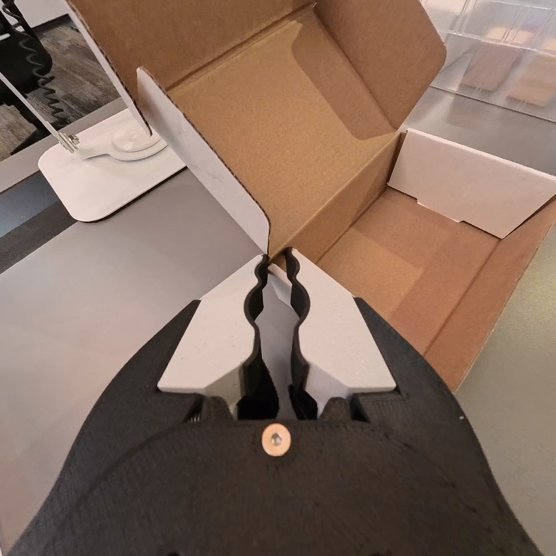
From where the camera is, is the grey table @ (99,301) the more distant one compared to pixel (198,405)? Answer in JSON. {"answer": true}
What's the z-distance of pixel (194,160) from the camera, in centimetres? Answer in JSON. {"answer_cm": 11.9}
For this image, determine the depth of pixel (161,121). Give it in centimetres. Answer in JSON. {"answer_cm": 11.3}
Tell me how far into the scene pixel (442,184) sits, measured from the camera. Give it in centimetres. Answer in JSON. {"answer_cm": 18.5}
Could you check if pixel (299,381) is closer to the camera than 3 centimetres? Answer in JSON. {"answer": false}
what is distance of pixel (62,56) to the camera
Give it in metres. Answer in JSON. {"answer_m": 2.356}
